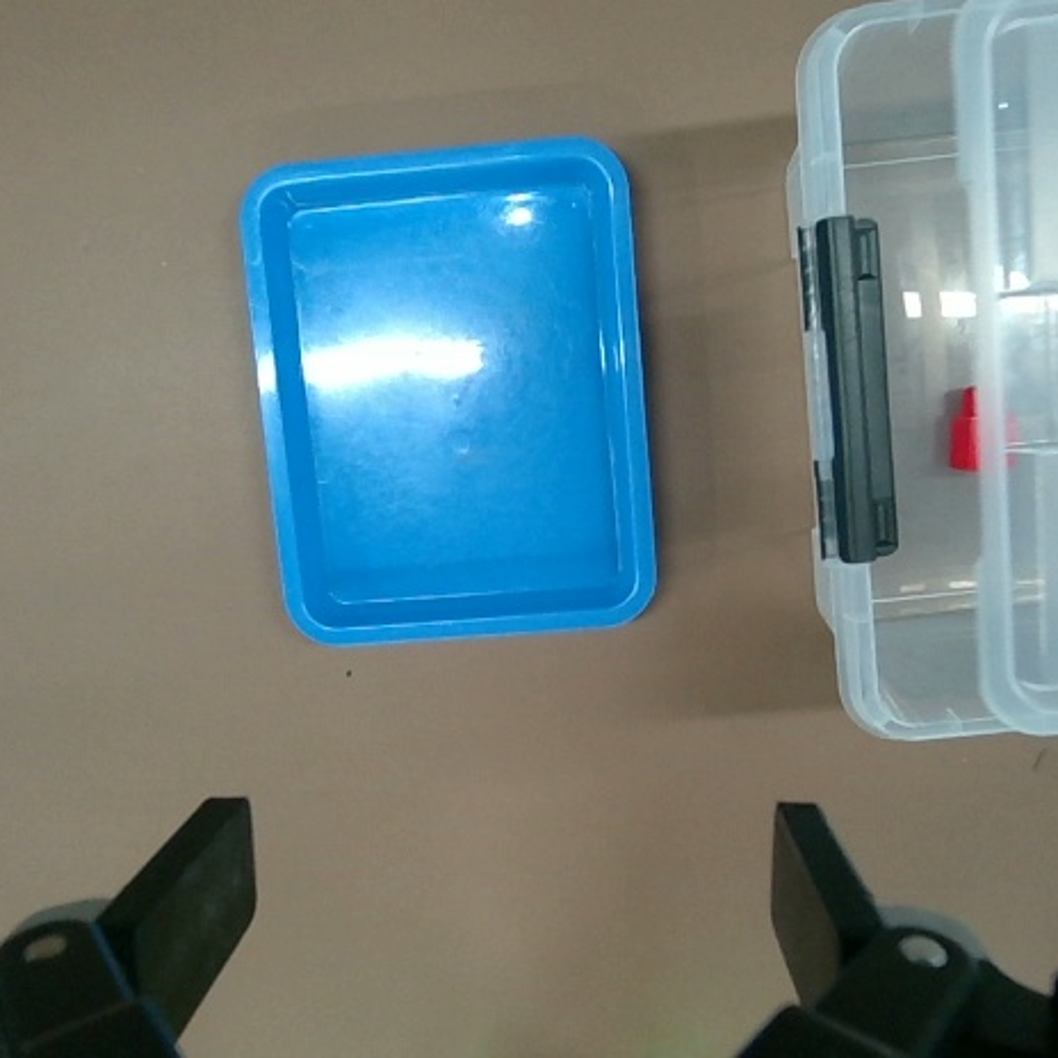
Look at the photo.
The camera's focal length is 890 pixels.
Query: Estimate the blue tray's real width, not how big it looks in the image. Answer in centimetres.
Result: 26.3
Query: Which one is deeper in the image, the blue tray or the black latch at x=858, y=500?
Result: blue tray
